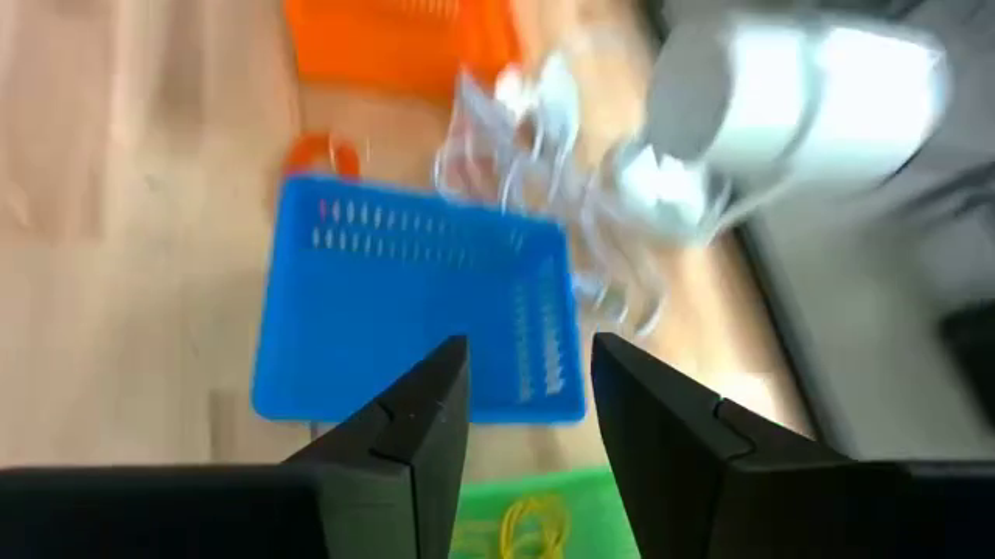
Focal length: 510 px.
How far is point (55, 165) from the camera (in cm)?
24.9
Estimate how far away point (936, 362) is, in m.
2.13
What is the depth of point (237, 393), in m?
0.24
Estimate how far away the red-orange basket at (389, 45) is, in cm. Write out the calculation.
Real size: about 14.3 cm
Edges: (296, 51), (520, 51)
Size in the image = 520 - 296 = 224 px
Depth = focal length * real size / size in the image = 510 * 14.3 / 224 = 32.6 cm
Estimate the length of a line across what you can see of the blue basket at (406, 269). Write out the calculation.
Real size: about 15.2 cm
Edges: (267, 298), (573, 300)
Size in the image = sqrt((573 - 267)^2 + (300 - 298)^2) = 306 px
